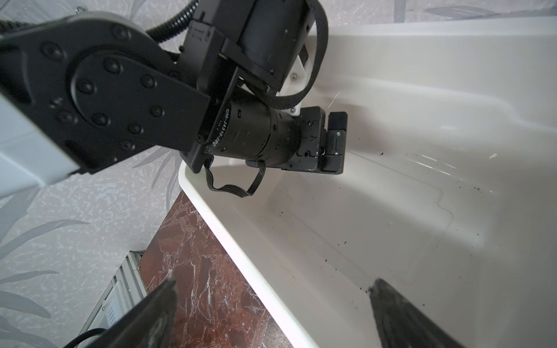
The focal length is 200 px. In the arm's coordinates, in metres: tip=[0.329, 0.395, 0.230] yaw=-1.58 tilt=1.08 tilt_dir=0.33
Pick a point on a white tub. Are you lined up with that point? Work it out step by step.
White tub: pixel (436, 215)
Going straight down, the gripper lands at: (356, 291)
Error right in the image ≈ 0.110 m
Error up in the image ≈ 0.075 m
Image right, in the arm's axes = (cos(yaw), sin(yaw)) = (cos(-1.58), sin(-1.58)) = (-0.009, -1.000)
Image up, in the arm's axes = (-sin(yaw), cos(yaw)) = (1.000, -0.009)
Move = error right × image right + error up × image up = 0.110 × (-0.009, -1.000) + 0.075 × (1.000, -0.009) = (0.074, -0.111) m
New position = tip + move = (0.329, 0.395) + (0.074, -0.111) = (0.403, 0.284) m
Length of the move = √(0.074² + (-0.111)²) = 0.133 m
Lined up (within 0.02 m)? 0.133 ≥ 0.02, so no
